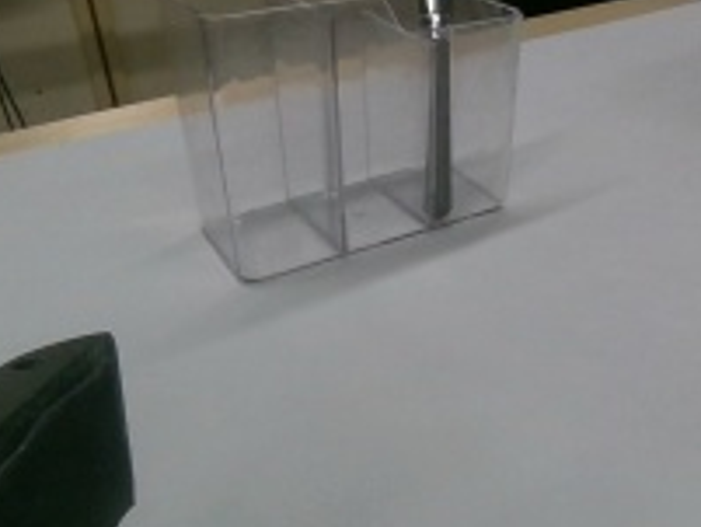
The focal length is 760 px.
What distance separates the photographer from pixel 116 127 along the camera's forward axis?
497mm

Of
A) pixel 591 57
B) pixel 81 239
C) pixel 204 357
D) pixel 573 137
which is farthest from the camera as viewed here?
pixel 591 57

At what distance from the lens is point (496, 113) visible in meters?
0.31

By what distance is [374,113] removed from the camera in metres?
0.28

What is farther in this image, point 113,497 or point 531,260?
point 531,260

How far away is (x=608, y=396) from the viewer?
0.23 m

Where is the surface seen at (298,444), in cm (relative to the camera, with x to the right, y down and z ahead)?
(-1.5, 5.4, 22.4)

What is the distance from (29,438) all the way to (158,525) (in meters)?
0.14

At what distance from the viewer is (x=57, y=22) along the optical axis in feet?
4.63

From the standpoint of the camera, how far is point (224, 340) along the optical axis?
268 mm

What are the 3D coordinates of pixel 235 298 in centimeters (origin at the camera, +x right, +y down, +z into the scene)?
(-4.3, 1.4, 29.0)

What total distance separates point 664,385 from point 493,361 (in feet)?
0.18

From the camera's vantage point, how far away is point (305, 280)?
0.980ft

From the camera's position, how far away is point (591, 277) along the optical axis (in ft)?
0.95

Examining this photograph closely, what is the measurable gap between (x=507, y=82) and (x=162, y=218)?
0.16 metres

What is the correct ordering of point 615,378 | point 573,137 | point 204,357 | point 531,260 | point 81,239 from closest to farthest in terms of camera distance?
point 615,378
point 204,357
point 531,260
point 81,239
point 573,137

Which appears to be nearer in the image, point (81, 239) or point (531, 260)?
point (531, 260)

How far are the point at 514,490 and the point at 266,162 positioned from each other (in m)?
0.14

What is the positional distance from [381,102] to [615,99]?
223mm

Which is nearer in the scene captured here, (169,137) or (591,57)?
(169,137)

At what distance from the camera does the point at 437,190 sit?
1.032ft

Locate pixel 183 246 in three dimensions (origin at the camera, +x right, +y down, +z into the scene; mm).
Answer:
(-69, -7, 325)

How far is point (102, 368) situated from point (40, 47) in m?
1.48
